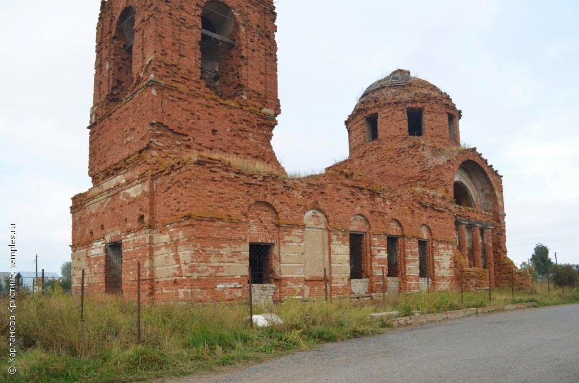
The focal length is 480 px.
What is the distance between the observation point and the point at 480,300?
16141 mm

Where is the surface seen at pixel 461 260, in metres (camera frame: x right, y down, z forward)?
(7.44, 2.97, 20.69)

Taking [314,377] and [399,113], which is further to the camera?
[399,113]

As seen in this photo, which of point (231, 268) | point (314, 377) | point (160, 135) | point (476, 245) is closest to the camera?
point (314, 377)

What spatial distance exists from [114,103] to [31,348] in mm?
11518

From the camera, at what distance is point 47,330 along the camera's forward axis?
7.88 metres

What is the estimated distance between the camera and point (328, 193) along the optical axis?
604 inches

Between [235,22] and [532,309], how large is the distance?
48.6 ft

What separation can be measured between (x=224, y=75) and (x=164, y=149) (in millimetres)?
4921

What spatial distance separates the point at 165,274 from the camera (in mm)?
12289

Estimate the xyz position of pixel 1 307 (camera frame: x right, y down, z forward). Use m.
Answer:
(-5.31, 2.14, 8.84)

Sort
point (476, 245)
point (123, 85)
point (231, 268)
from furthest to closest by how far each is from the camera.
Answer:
point (476, 245)
point (123, 85)
point (231, 268)

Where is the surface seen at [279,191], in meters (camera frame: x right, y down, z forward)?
(-0.30, 0.01, 13.79)

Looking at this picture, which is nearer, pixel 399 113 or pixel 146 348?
pixel 146 348

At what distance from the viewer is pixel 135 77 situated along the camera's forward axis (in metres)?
15.5

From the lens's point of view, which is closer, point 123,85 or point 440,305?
point 440,305

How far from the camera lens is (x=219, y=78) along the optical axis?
18109 millimetres

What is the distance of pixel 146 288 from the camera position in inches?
500

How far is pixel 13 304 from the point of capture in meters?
8.80

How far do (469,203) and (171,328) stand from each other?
20721 mm

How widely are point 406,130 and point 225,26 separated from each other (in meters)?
12.1

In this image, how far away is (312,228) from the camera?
14695 millimetres

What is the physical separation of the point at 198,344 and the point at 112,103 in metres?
12.0
